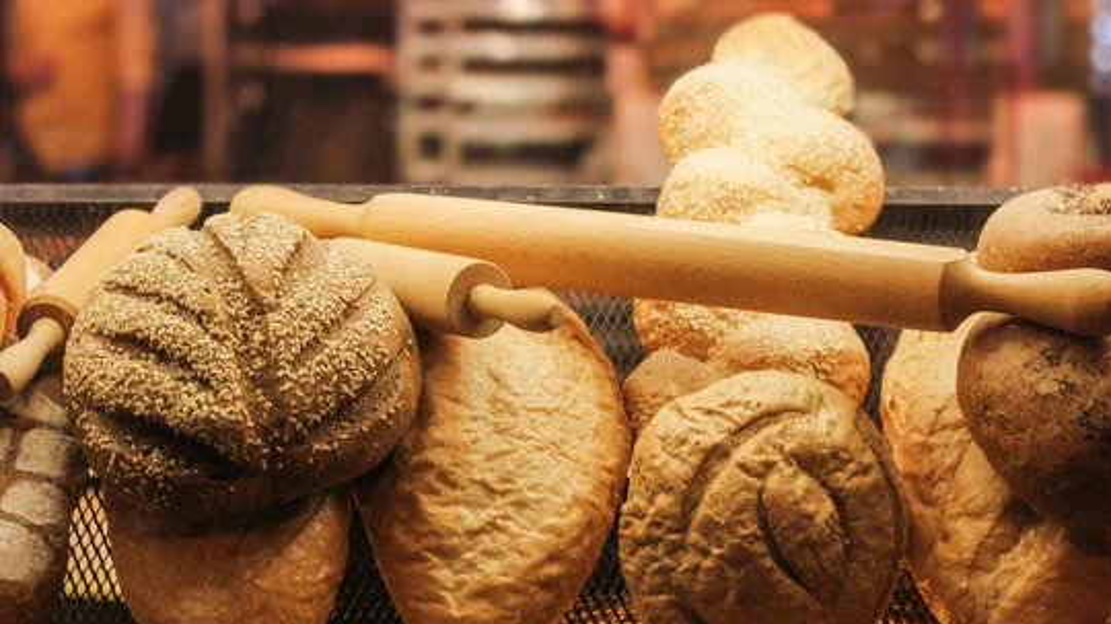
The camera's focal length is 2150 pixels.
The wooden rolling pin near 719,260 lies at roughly 1.3 meters from the camera.
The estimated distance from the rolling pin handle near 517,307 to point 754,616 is 0.2 meters.
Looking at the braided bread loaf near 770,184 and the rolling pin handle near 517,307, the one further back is the braided bread loaf.
